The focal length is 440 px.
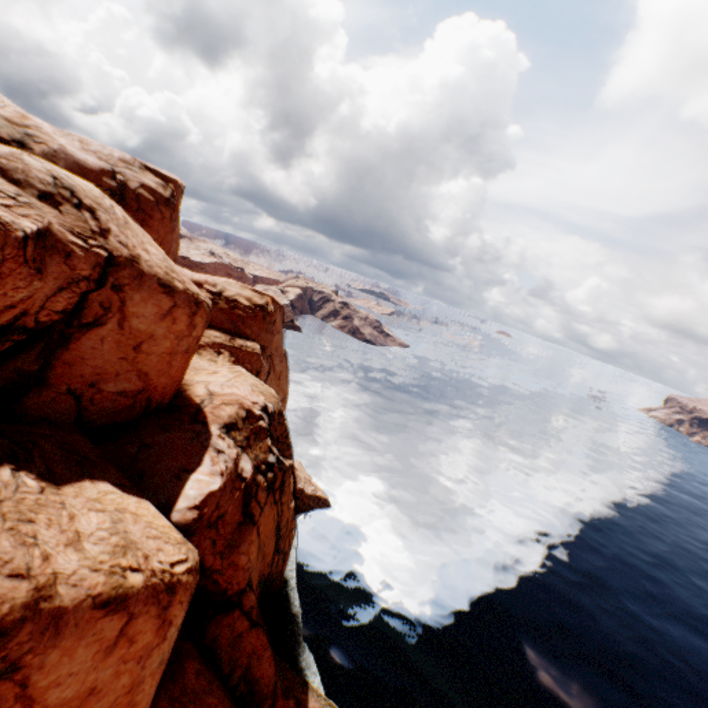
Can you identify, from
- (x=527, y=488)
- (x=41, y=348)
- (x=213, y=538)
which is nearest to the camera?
(x=41, y=348)

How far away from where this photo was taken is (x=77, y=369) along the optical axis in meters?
21.6

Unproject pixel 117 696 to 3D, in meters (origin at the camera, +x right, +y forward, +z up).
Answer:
(-8.43, 15.12, -12.17)

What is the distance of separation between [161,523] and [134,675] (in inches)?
211

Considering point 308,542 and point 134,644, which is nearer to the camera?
point 134,644

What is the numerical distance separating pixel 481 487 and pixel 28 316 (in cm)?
6486

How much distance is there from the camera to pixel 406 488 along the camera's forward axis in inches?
2360

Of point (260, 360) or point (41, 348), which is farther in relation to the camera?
point (260, 360)

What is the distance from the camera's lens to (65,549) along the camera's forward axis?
46.1ft

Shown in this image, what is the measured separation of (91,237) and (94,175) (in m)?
7.78

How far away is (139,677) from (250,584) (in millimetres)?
10674

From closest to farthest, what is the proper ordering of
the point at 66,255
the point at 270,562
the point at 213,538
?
1. the point at 66,255
2. the point at 213,538
3. the point at 270,562

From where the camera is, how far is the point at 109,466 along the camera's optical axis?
63.5 ft

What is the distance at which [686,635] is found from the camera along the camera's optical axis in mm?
50822

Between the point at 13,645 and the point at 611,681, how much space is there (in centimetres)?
4704

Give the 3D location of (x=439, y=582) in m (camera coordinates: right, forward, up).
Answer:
(8.21, 44.06, -22.48)

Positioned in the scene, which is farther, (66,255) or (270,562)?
(270,562)

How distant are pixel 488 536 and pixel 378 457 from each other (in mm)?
18177

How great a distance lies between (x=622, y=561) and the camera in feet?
204

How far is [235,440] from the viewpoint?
27.0 m

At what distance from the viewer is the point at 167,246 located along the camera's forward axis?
104 feet

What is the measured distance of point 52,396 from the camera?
21175 millimetres

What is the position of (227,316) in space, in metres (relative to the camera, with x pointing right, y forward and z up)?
(-13.15, 44.48, 3.79)
